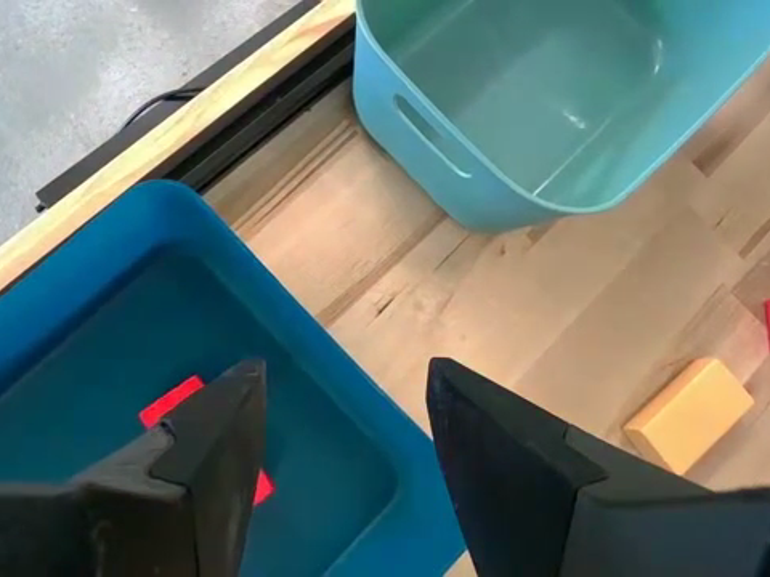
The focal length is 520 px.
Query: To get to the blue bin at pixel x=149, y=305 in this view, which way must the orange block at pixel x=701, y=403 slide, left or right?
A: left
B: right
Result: A
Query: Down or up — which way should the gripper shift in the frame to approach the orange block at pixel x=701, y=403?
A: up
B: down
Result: B
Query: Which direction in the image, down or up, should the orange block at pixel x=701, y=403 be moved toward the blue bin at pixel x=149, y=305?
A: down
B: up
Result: B
